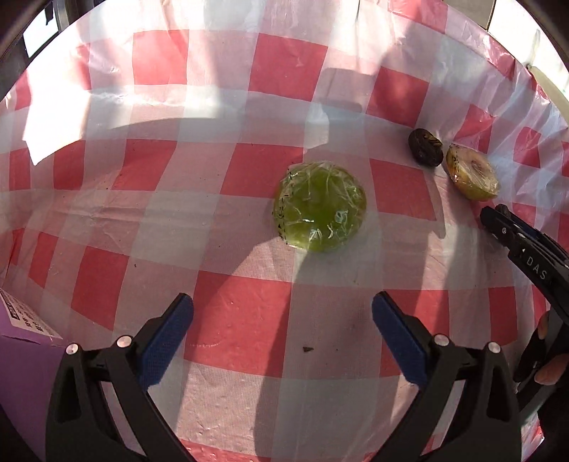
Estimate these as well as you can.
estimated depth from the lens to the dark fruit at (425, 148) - 14.5 centimeters
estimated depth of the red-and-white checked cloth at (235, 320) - 9.2 centimeters
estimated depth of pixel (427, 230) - 11.6 centimeters
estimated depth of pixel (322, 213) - 9.5 centimeters
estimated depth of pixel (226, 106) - 15.6 centimeters
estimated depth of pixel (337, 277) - 10.3 centimeters
